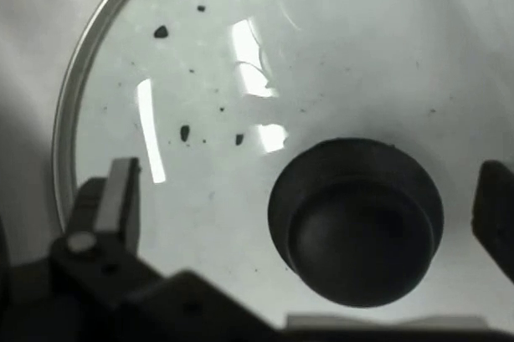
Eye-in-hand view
**What's the spatial distance between the lid at pixel (387, 25) and the dark round knob at pixel (357, 222)?**
approximately 0.081 m

**Let's figure out how wide the dark round knob at pixel (357, 222) is.**
approximately 0.060 m

**Which of the two, the dark round knob at pixel (357, 222) or the lid at pixel (387, 25), is further from the camera?**
the lid

